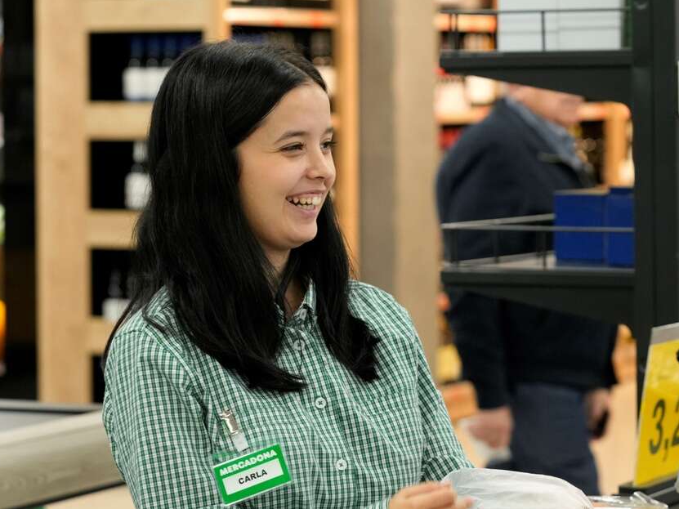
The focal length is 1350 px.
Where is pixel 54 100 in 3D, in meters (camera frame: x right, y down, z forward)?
(-1.23, -0.66, 5.86)

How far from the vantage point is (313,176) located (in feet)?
5.62

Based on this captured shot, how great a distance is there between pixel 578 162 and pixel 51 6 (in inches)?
114

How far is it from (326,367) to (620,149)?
23.4ft

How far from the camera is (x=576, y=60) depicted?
94.9 inches

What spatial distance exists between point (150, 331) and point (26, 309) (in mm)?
4636

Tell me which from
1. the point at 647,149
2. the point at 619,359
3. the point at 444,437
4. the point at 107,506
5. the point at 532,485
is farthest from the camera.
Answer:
the point at 619,359

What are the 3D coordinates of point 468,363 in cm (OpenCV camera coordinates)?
(36, 30, 377)

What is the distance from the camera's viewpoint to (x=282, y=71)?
5.59 feet

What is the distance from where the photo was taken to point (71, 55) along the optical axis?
5.85 m

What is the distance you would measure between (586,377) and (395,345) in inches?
75.8

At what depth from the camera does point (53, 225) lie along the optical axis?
5.92 metres

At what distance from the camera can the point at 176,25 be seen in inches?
225

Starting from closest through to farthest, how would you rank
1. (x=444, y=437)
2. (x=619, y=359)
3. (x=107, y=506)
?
(x=444, y=437), (x=107, y=506), (x=619, y=359)

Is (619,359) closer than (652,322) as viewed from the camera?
No

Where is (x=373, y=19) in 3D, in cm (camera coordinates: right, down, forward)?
(16, -110, 631)

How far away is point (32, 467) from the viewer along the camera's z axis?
118 inches

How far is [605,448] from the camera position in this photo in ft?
20.6

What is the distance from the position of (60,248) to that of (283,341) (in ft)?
14.3

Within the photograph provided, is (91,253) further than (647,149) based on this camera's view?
Yes

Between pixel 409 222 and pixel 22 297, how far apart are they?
5.91 feet

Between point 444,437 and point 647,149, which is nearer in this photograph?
point 444,437

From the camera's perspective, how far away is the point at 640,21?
2305 mm
